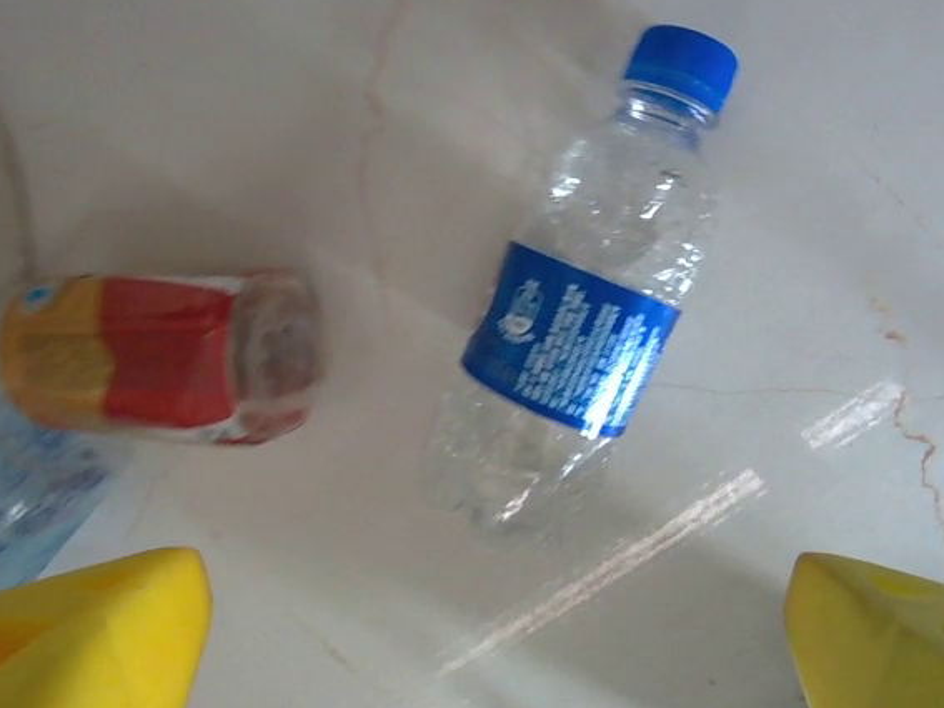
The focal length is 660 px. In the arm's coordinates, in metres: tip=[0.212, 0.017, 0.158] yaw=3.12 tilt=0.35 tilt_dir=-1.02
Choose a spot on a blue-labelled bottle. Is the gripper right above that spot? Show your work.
Blue-labelled bottle: at (598, 274)
Where the gripper would land: (559, 419)
Offset right in the image ~ 0.009 m
Offset up in the image ~ 0.039 m
Image right, in the arm's axes = (cos(yaw), sin(yaw)) = (cos(3.12), sin(3.12)) = (-1.000, 0.022)
Image up, in the arm's axes = (-sin(yaw), cos(yaw)) = (-0.022, -1.000)
Move = offset right * image right + offset up * image up = 0.009 * (-1.000, 0.022) + 0.039 * (-0.022, -1.000) = (-0.010, -0.039) m
Goal = tip + move = (0.212, 0.017) + (-0.010, -0.039) = (0.202, -0.022) m
Distance to move = sqrt((-0.010)**2 + (-0.039)**2) = 0.040 m
Lined up (within 0.02 m)? 0.040 >= 0.02, so no
